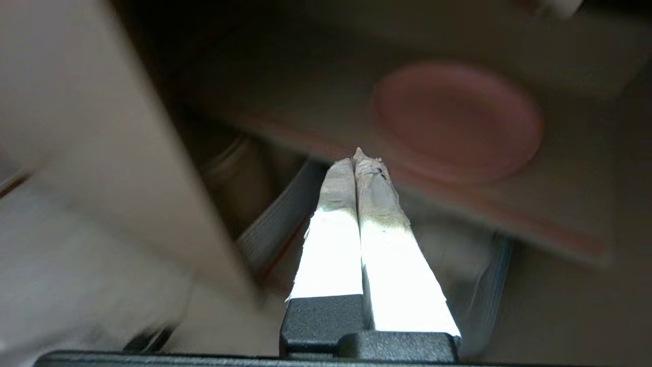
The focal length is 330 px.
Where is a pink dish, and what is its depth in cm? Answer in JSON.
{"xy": [458, 121], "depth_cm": 42.9}
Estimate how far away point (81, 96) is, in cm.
28.9
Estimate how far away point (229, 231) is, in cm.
44.6
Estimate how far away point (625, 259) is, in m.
0.290
